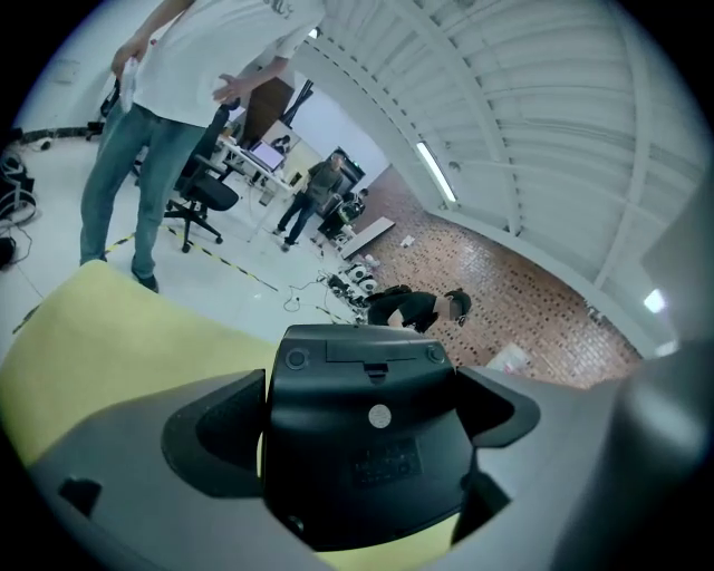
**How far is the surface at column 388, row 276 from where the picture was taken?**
3791mm, roughly.

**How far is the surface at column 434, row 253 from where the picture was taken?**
3169mm, roughly.

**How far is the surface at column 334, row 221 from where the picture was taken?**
3370mm, roughly.

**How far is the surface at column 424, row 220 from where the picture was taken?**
3824mm, roughly.

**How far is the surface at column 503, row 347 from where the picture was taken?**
1667mm, roughly.

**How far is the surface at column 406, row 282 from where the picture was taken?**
3336mm, roughly.

